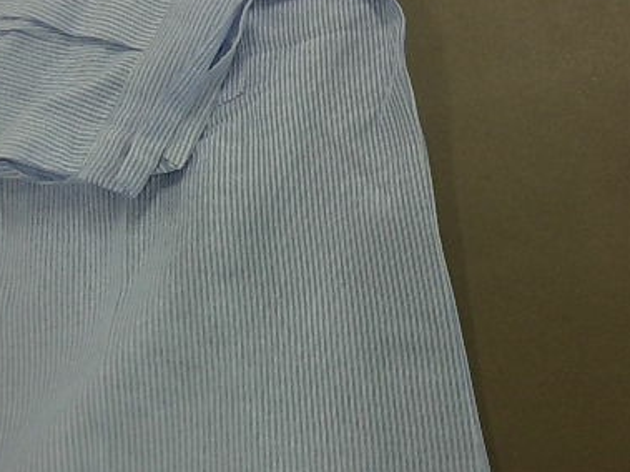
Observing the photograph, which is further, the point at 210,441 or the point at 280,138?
the point at 280,138

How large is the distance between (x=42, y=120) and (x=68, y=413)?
0.137 m

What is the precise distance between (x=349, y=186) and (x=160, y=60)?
0.118 metres

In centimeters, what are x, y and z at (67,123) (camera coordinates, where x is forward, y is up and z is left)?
(36.9, 5.3, 11.7)

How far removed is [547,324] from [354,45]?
0.157 m

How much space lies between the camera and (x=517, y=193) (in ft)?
1.058

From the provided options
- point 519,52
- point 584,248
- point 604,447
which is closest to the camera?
point 604,447

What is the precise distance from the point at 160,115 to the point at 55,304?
0.100m

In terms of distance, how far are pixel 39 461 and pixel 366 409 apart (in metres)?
0.138

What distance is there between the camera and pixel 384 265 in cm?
32.3

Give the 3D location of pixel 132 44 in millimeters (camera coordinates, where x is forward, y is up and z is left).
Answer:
(389, 97, 92)

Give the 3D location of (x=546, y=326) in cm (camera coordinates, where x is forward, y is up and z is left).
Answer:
(30.4, -3.6, -9.2)

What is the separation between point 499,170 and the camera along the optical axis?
1.075 ft

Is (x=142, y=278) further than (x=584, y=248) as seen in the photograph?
Yes

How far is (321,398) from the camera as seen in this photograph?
1.029 ft

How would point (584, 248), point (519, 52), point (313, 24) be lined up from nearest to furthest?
point (584, 248) → point (519, 52) → point (313, 24)

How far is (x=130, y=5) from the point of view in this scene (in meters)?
0.399

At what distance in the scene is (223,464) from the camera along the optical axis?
31.5 centimetres

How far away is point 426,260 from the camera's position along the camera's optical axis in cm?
31.9

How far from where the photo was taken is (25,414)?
33.9 cm

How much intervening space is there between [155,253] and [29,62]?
0.438ft

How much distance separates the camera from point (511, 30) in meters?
0.347

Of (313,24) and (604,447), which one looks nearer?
(604,447)
